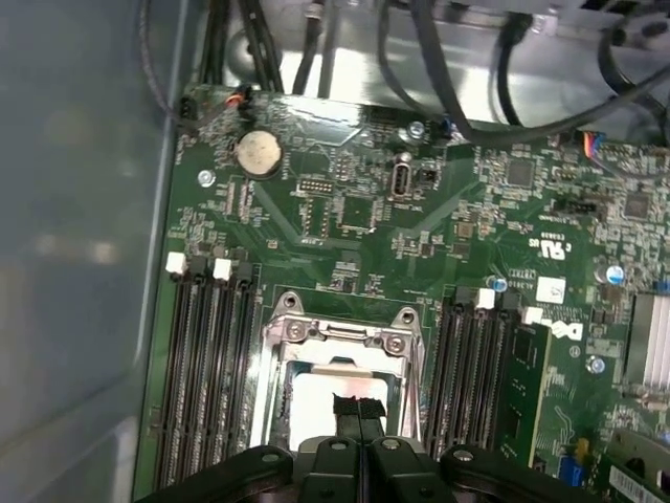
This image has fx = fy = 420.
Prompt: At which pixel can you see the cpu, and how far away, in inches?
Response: column 312, row 407, 7 in

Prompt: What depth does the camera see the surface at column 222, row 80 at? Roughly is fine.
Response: 8 in.

